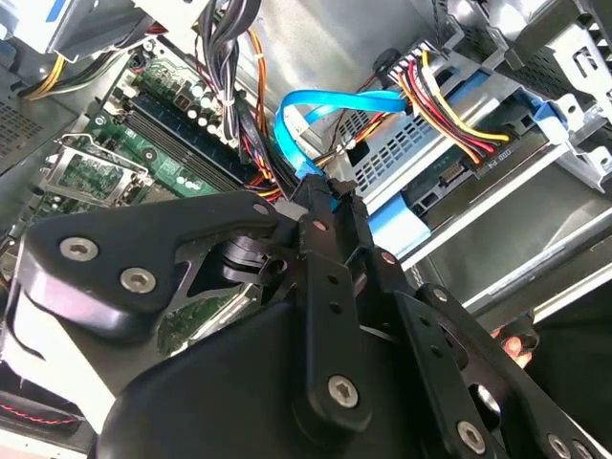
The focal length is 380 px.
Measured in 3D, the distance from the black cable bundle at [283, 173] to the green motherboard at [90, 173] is 0.172 metres.
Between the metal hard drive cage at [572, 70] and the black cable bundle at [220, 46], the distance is 0.158 metres.
